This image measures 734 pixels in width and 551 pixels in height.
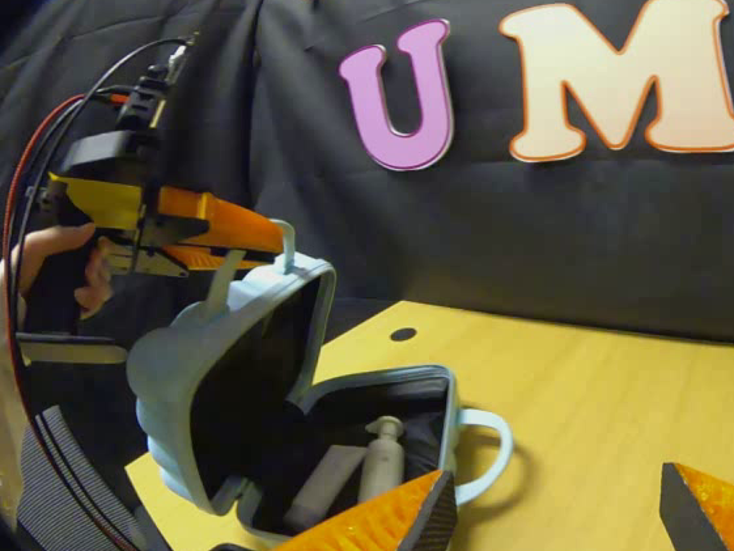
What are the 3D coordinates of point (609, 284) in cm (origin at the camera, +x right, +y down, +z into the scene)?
(39.2, 1.5, 59.8)

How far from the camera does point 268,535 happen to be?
1.049 feet

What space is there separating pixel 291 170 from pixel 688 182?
92.5 cm

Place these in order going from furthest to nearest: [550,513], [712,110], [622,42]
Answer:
1. [622,42]
2. [712,110]
3. [550,513]

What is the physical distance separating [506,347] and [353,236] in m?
0.48

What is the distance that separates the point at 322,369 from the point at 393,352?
15.0cm

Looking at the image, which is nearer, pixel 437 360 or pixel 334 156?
pixel 437 360

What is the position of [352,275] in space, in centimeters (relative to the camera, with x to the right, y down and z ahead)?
(-3.7, 0.0, 106.1)

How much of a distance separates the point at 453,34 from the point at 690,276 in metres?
0.65

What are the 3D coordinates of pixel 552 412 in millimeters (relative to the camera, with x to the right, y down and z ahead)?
(237, 212, 490)

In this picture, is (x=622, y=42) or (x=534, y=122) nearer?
(x=622, y=42)

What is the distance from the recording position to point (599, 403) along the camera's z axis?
469 millimetres

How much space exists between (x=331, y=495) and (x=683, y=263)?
62.0cm

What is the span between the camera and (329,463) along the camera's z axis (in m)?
0.51

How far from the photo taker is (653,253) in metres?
0.52

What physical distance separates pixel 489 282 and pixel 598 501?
1.715 feet

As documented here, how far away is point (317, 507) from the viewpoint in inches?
16.68

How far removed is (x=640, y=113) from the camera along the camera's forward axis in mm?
470

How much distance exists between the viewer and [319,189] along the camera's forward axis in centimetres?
102.7

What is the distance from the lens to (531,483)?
38.6 cm

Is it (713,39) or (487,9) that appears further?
(487,9)

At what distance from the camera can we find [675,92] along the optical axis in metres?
0.42

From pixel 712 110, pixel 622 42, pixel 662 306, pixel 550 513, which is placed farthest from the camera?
pixel 662 306
